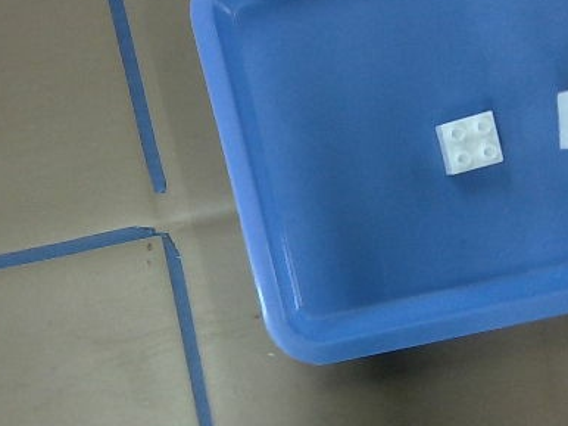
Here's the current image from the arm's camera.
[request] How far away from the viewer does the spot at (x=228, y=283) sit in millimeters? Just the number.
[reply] 471
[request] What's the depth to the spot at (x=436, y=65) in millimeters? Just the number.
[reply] 455
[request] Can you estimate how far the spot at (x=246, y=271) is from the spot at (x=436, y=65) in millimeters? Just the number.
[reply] 186
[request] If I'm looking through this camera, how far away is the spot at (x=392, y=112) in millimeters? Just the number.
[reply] 458
